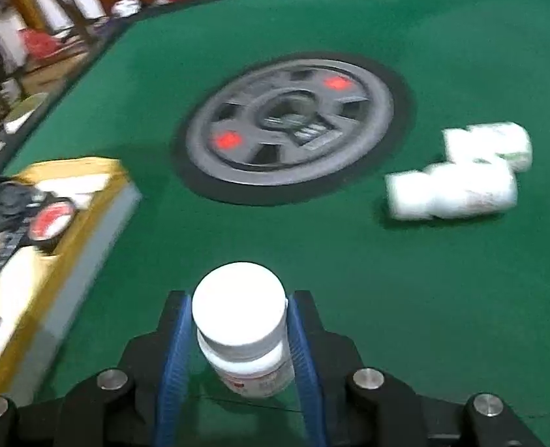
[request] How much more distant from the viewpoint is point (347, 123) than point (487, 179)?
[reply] 4.6 inches
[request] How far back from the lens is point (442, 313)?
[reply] 8.3 inches
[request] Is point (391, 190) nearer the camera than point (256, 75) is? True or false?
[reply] true
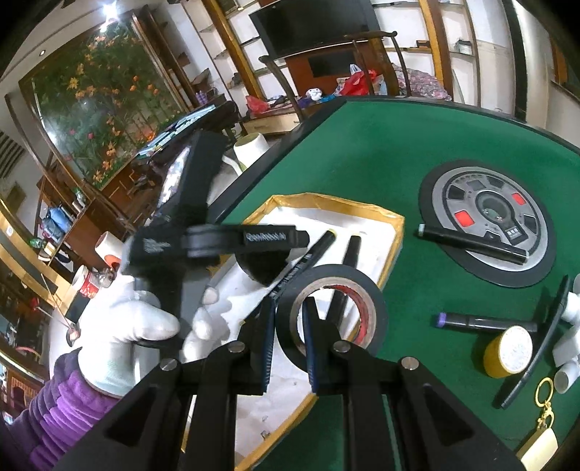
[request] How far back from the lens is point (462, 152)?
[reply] 11.2 inches
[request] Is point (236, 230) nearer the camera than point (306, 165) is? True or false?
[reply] true
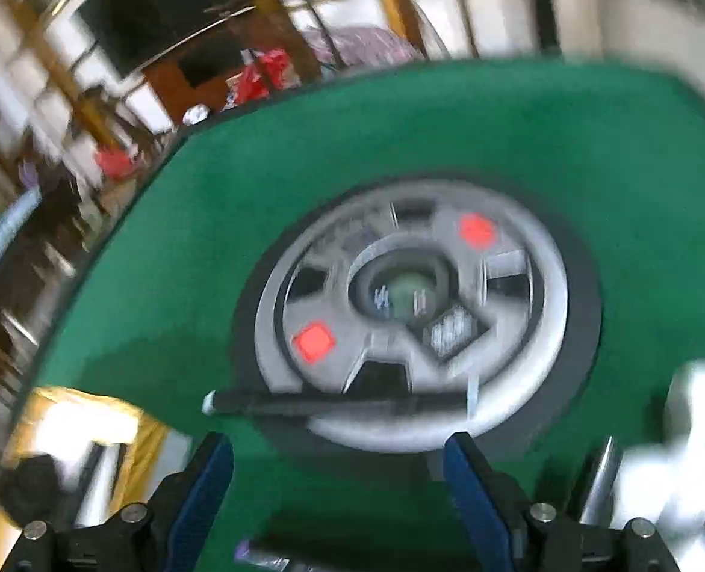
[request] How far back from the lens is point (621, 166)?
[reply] 9.5 inches
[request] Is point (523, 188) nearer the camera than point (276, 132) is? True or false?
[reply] true
